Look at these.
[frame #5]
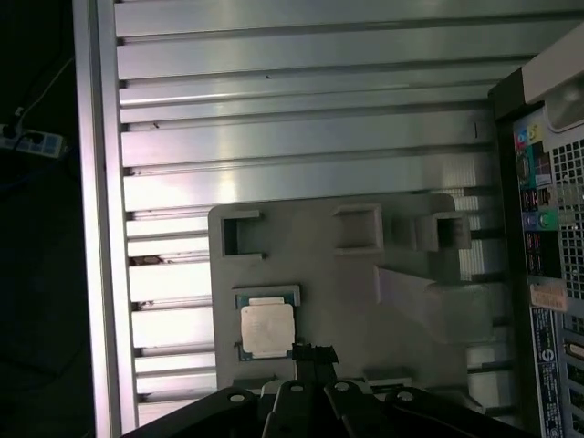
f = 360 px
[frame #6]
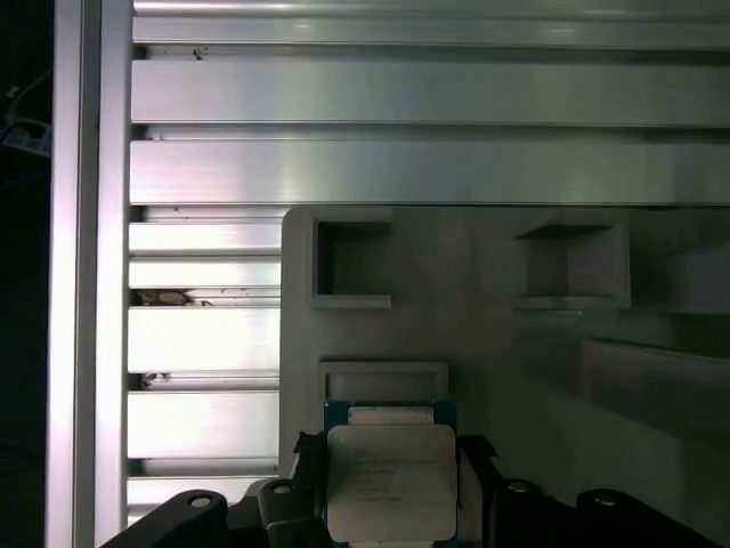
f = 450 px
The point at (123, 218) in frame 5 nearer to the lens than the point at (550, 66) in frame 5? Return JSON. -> {"answer": false}
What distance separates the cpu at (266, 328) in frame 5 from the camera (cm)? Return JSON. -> {"answer_cm": 29.5}
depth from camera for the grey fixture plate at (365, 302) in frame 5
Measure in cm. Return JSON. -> {"answer_cm": 31.3}
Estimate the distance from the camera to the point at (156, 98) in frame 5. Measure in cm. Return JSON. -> {"answer_cm": 32.2}
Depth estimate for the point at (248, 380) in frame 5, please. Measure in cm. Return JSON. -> {"answer_cm": 30.3}
